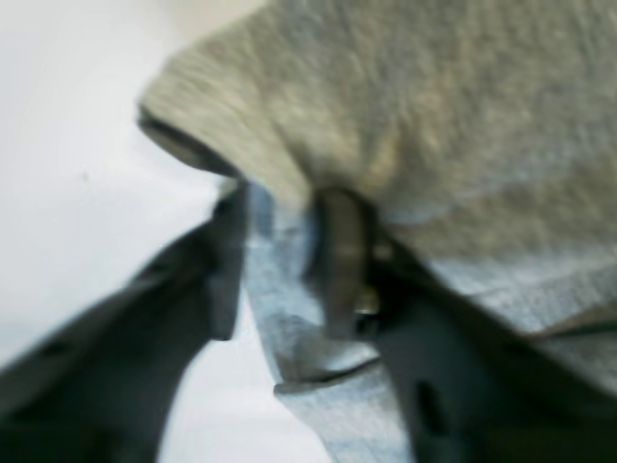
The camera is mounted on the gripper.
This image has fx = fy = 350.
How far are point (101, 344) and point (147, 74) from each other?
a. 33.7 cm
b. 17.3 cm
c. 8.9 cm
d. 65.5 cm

c.

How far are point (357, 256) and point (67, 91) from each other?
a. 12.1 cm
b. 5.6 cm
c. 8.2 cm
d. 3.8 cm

a.

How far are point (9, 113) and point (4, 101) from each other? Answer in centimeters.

0.5 cm

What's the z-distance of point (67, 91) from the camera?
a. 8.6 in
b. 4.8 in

b.

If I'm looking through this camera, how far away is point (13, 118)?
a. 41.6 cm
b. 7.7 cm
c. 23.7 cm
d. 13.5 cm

d.

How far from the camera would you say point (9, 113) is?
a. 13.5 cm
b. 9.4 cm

a.

